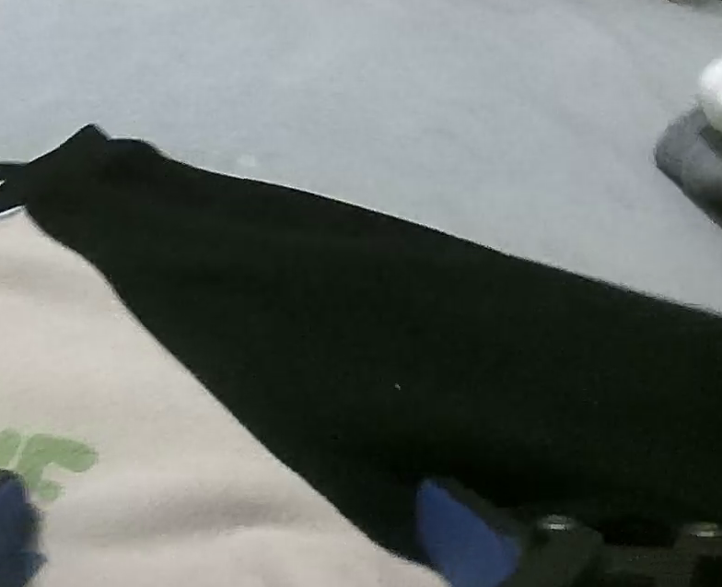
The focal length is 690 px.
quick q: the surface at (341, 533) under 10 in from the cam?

yes

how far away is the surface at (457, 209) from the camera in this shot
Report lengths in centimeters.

Maybe 25.0 cm.

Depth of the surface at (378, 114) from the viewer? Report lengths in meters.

Estimated at 0.300 m.

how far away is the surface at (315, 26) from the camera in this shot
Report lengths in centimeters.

It's 38.6 cm away.

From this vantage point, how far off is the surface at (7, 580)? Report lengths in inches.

The camera is 4.4 in from the surface at (7, 580).

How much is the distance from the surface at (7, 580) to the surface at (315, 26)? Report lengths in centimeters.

35.1 cm

